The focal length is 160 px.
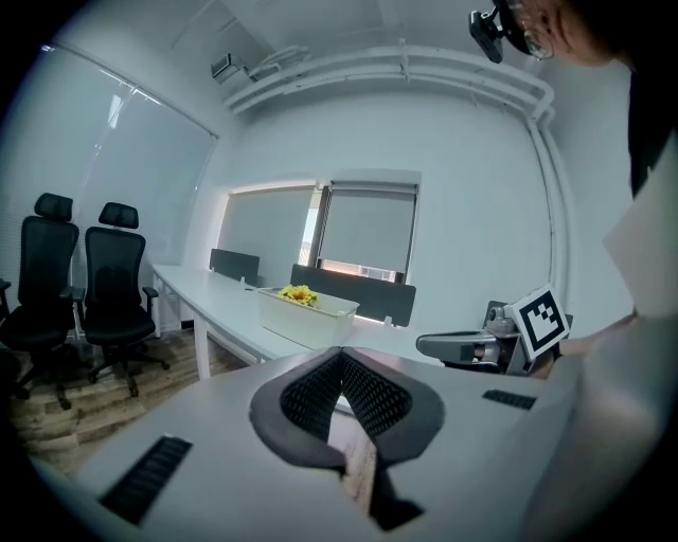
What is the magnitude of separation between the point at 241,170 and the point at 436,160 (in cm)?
190.3

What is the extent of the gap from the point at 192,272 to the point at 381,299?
162.3 cm

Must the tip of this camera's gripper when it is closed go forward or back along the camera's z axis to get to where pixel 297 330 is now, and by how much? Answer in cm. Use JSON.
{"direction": "forward", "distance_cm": 39.8}

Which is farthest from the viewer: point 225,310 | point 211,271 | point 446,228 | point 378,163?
point 211,271

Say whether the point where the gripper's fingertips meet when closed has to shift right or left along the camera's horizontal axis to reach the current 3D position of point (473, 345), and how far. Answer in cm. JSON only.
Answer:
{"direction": "right", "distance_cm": 15.0}

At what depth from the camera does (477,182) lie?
79.7cm

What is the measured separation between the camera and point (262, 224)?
4.762ft

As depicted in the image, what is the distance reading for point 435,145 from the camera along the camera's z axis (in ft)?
2.903

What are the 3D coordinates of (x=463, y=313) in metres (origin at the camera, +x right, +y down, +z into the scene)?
(0.752, 0.263, 0.806)

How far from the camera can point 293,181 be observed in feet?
4.405

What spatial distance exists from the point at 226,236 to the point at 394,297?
1879mm

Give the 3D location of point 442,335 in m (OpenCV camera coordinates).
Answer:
(0.148, 0.093, 0.197)

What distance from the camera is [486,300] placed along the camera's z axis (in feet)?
2.514

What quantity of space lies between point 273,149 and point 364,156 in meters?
0.978

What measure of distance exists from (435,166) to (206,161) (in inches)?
90.25

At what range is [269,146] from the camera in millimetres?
1360

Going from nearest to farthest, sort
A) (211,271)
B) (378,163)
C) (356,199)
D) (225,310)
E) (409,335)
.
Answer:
(225,310)
(409,335)
(378,163)
(356,199)
(211,271)

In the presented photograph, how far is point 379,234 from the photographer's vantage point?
1173 millimetres

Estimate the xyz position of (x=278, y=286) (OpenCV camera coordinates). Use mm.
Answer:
(-528, 139, 1339)

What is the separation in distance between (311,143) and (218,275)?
1.494 meters

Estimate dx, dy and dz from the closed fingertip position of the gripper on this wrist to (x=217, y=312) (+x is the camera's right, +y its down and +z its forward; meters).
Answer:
(-0.529, 0.130, 0.472)

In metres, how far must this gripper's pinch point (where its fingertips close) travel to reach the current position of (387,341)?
0.629

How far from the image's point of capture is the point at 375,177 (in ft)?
3.631

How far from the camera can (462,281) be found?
2.686 ft

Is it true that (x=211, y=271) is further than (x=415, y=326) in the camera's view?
Yes

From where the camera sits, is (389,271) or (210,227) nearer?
(389,271)

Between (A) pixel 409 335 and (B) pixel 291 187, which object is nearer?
(A) pixel 409 335
